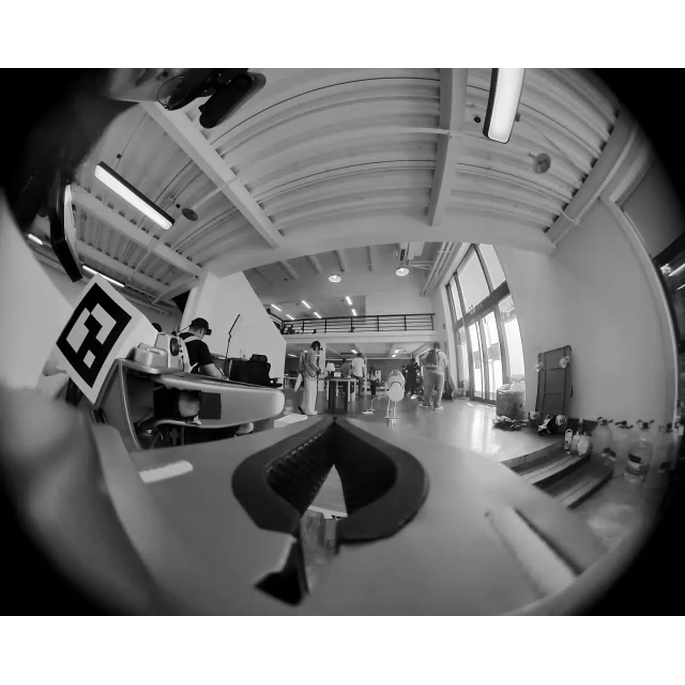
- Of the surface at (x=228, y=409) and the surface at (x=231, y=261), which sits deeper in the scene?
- The surface at (x=231, y=261).
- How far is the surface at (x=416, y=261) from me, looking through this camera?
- 5.61 metres.
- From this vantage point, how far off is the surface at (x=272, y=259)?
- 2.00 metres.
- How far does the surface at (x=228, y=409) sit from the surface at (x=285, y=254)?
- 2.27 metres.
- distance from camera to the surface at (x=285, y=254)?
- 1.93 metres.
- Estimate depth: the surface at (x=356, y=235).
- 1.60 metres.
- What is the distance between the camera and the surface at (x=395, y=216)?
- 1.49 metres.
